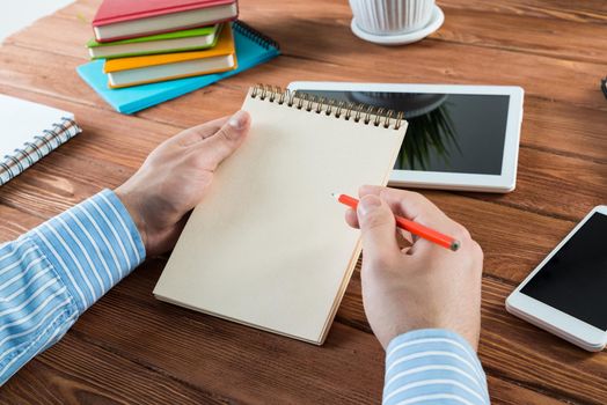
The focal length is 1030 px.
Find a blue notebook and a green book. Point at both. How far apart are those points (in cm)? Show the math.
Blue notebook: pixel (176, 88), depth ≈ 112.2 cm
Green book: pixel (156, 43), depth ≈ 112.2 cm
Difference across the image ≈ 5.3 cm
Depth difference = 112.2 - 112.2 = 0.0 cm
Straight-line distance = sqrt(difference across the image^2 + depth difference^2) = sqrt(5.3^2 + 0.0^2) = 5.3 cm
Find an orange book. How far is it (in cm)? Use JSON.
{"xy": [173, 64], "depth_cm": 113.1}
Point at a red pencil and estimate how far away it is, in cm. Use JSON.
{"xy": [409, 226], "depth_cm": 84.6}
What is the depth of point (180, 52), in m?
1.128
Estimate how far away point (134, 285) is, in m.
0.919
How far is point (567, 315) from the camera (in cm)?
83.0
